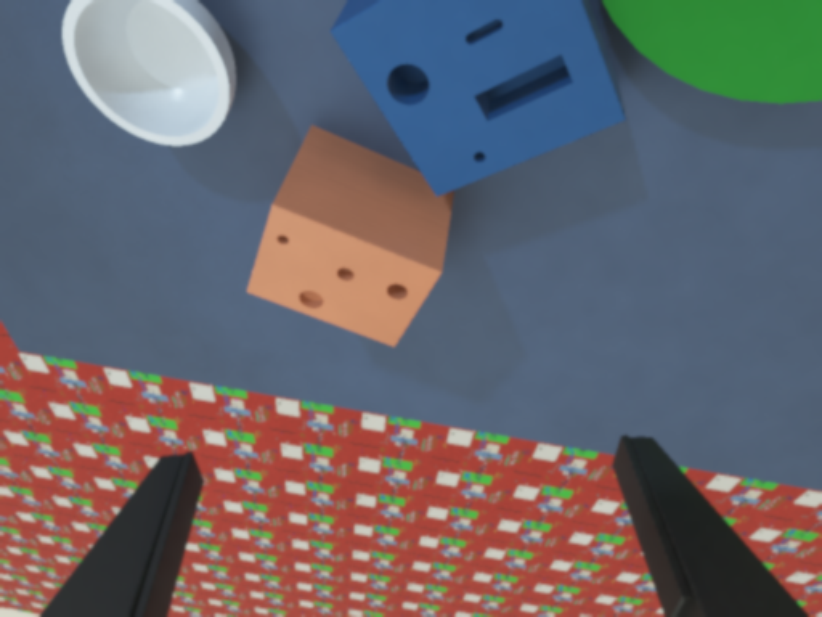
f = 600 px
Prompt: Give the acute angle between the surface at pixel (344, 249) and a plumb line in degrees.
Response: 90 deg

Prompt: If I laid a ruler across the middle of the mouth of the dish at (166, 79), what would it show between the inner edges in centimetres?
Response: 6.2 cm

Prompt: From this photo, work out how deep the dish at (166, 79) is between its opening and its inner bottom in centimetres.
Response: 2.5 cm

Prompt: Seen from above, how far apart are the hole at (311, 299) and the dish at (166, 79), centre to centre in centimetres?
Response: 11.4 cm

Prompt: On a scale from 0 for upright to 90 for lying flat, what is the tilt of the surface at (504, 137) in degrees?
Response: 90 deg

